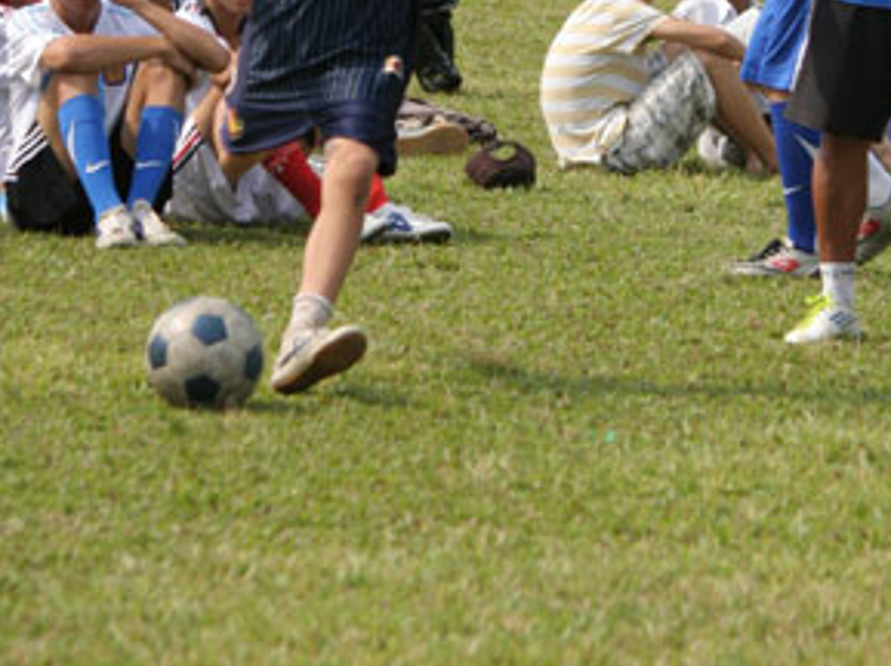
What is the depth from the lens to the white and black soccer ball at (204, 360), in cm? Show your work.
Opposite edges: (145, 353), (263, 353)
True size parallel to the image plane ~ 24.2 cm
Size in pixels = 263 - 145 = 118 px
Focal length ~ 5800 px
Distance from the camera = focal length * true size / size in pixels = 5800 * 24.2 / 118 = 1189.5 cm
